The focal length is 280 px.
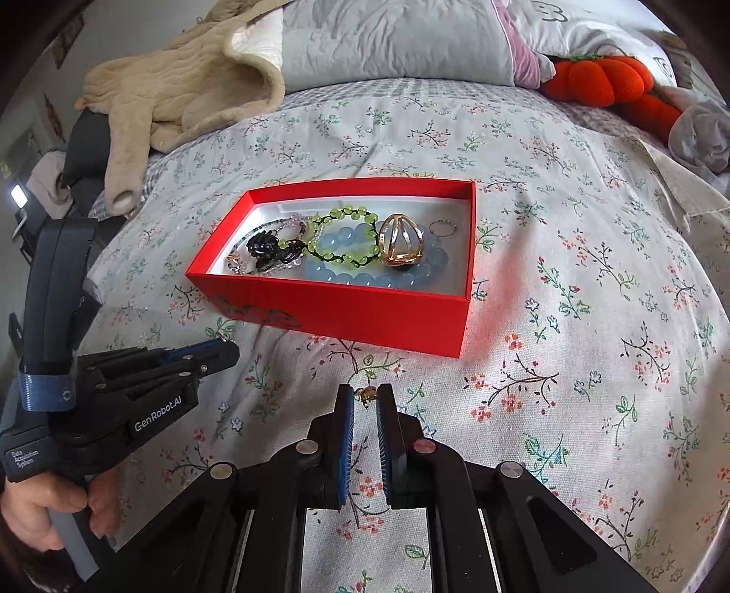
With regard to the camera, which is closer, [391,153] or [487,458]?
[487,458]

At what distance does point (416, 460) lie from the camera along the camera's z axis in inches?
2.90

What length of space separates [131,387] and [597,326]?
10.76 inches

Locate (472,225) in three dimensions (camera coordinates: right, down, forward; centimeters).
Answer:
(5.3, -4.8, 12.9)

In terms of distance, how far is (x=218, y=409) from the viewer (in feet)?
0.558

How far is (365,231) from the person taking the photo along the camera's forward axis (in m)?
0.161

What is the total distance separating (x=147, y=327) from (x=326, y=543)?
25.1cm

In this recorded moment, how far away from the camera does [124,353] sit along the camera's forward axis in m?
0.139

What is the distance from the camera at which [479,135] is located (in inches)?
11.59

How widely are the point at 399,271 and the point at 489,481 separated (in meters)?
0.107

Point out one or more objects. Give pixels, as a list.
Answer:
- big gold ring [402, 247]

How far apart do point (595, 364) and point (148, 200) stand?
32.08 inches

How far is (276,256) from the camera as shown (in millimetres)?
172

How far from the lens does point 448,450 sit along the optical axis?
0.246 ft

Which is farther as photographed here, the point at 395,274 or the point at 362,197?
the point at 362,197

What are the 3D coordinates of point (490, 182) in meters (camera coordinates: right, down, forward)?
(0.122, -0.137, 0.234)

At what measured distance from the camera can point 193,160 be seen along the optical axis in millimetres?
445

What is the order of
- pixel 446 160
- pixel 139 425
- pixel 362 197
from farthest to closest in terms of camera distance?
pixel 446 160 > pixel 362 197 > pixel 139 425
